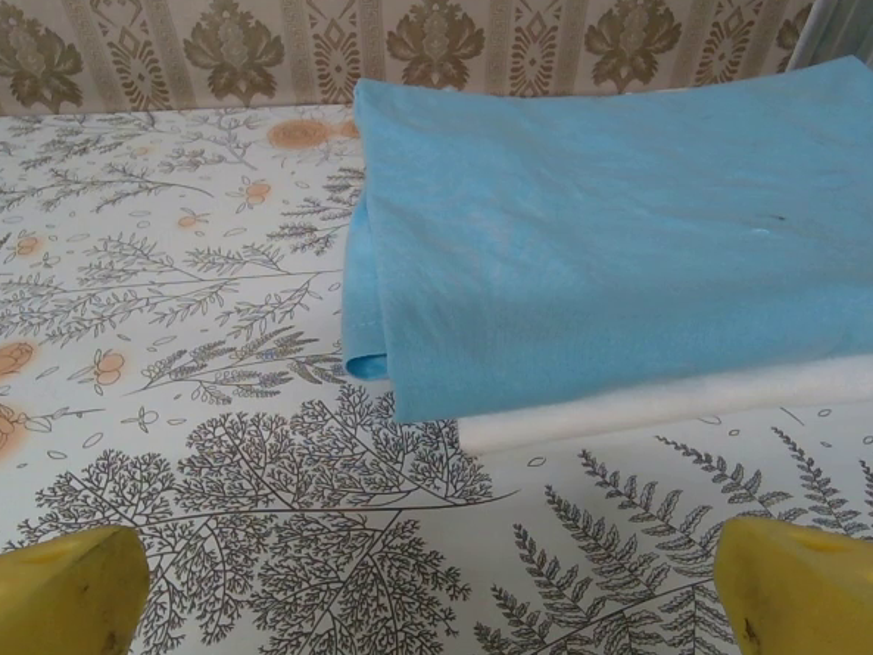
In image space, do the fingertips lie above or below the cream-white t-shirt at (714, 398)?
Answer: below
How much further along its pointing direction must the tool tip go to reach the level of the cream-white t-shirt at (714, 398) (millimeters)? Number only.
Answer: 100
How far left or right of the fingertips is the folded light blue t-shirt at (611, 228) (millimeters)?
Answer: right: 74
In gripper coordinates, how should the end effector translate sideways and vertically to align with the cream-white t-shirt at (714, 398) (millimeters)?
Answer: right: 101 and down: 33
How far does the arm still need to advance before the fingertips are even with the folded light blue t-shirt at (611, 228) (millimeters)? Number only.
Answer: 153
